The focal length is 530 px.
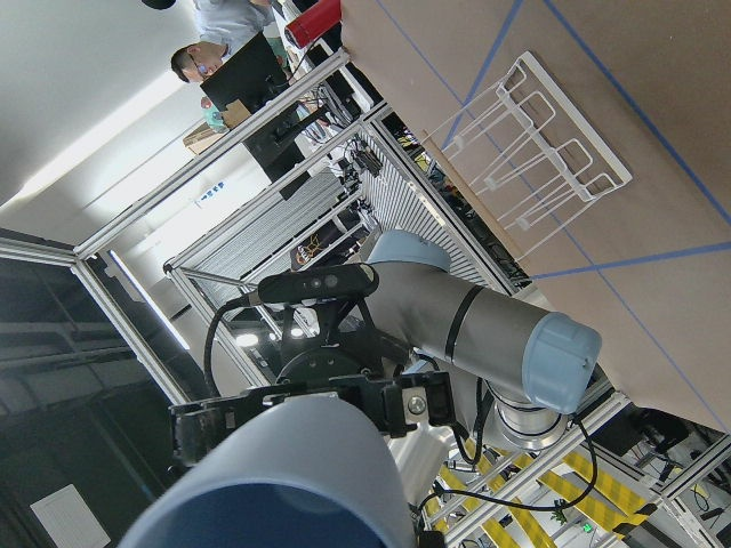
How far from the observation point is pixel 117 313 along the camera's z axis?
4.449 feet

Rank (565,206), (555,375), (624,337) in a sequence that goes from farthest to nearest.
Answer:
(624,337)
(565,206)
(555,375)

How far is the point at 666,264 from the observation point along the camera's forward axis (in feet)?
2.59

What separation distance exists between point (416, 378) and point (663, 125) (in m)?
0.50

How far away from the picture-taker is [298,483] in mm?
130

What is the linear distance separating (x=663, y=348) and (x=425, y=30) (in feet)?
2.43

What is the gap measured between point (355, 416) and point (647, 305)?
0.90 m

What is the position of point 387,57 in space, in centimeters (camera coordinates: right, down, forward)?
(5.0, -49.0, 120.3)

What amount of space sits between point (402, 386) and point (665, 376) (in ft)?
3.30

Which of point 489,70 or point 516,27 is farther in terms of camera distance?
point 489,70

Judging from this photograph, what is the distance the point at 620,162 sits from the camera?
70.8 centimetres

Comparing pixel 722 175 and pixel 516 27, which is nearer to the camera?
pixel 722 175

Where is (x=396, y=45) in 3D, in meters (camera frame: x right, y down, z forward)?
(0.065, -0.479, 1.109)

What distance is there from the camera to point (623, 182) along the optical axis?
73.2cm

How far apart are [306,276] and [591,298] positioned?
926mm

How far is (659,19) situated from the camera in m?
0.50

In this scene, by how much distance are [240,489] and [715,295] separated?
0.77 m

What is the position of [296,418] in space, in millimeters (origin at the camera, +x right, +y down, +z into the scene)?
(-21, 45, 162)

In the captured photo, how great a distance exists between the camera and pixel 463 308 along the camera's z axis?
0.45 metres

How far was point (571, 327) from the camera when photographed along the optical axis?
1.371ft

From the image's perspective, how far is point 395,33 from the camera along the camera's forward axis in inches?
42.24

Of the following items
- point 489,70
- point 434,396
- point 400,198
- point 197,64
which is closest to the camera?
point 434,396

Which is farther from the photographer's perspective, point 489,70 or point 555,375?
point 489,70
